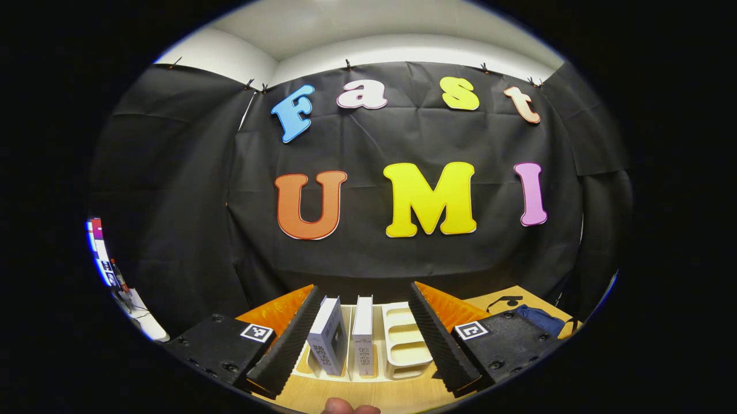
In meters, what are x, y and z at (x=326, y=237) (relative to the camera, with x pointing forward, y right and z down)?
(0.640, -0.148, 0.116)

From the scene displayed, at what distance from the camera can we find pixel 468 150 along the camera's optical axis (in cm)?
57.8

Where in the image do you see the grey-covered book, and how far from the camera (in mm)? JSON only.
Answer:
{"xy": [328, 336], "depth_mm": 232}

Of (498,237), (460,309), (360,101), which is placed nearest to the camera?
(460,309)

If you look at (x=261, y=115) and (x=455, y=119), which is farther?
(x=261, y=115)

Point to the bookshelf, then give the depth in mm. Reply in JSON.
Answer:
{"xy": [403, 337], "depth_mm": 282}

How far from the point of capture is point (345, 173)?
645mm

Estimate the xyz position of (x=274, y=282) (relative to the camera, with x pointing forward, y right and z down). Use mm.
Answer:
(676, -417, 373)

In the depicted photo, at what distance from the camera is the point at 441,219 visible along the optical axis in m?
0.590

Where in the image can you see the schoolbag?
[538,319]

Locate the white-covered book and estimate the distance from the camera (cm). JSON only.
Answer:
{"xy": [363, 333], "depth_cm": 21.4}

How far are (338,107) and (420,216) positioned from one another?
0.612 meters

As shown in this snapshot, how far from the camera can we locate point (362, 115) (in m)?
0.647

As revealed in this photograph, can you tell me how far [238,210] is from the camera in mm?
662

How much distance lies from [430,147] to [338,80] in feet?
1.972

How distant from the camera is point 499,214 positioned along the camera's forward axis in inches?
21.89

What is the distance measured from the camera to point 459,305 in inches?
3.76

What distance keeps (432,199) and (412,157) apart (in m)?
0.182

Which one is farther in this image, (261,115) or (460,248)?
(261,115)

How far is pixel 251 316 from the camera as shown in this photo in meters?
0.080

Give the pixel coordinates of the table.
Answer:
(368, 394)

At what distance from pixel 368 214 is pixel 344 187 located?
0.141 m
